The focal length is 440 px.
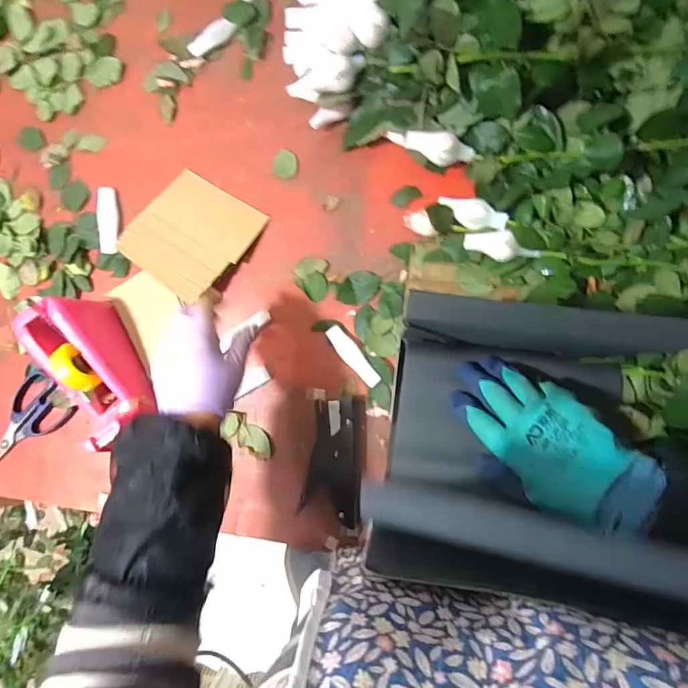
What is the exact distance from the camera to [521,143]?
0.505 m

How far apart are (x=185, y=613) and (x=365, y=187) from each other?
1.599ft

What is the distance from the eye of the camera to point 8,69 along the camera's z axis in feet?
2.044

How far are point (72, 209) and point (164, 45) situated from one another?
25.3 centimetres

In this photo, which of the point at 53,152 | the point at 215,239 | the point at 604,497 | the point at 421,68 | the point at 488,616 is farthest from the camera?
the point at 53,152

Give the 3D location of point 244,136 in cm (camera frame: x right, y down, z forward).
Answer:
(-13.2, -27.6, 58.0)

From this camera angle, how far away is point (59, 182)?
610 millimetres

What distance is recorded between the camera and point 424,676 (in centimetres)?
21.5

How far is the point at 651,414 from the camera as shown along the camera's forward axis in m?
0.403

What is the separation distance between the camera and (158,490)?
334mm

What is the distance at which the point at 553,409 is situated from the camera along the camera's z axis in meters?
0.362

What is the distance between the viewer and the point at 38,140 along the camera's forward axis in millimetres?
614

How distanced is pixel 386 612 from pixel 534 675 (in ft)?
0.265

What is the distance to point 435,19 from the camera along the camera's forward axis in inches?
17.96

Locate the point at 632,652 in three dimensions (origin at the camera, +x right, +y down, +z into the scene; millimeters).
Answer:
(143, 153, 216)

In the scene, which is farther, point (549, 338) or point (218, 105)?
point (218, 105)

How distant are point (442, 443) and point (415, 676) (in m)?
0.256

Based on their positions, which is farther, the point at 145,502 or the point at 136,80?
the point at 136,80

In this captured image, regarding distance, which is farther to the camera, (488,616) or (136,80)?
(136,80)

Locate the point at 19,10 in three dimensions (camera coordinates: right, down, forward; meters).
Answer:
(-0.465, -0.477, 0.624)

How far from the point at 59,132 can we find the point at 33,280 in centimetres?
21.2

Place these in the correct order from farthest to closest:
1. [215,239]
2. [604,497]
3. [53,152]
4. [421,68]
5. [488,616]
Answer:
[53,152]
[215,239]
[421,68]
[604,497]
[488,616]

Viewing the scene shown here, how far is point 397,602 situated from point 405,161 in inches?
18.99
